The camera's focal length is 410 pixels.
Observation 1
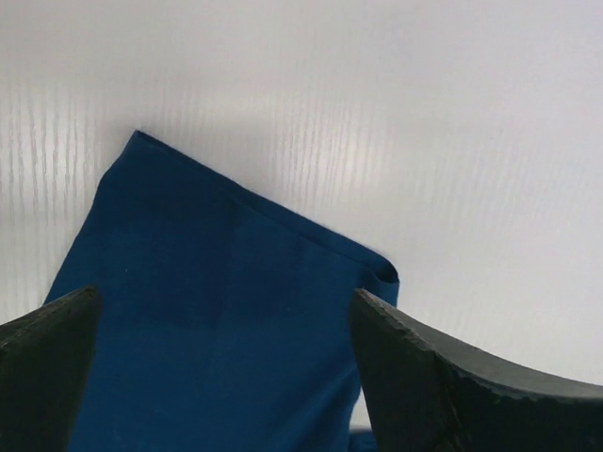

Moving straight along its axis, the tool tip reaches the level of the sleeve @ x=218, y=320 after 0.02 metres.
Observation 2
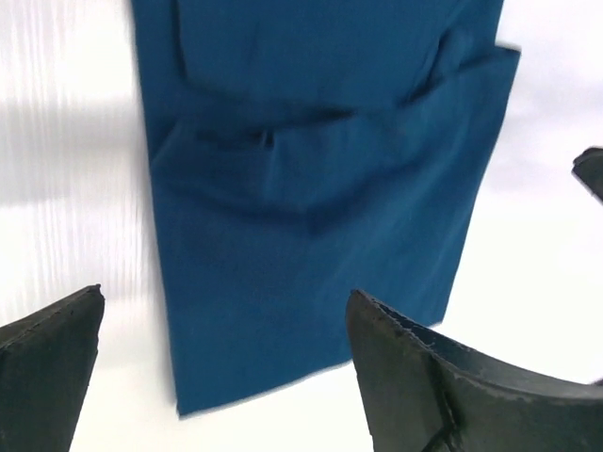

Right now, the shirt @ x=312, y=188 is 0.10 metres from the gripper tips.
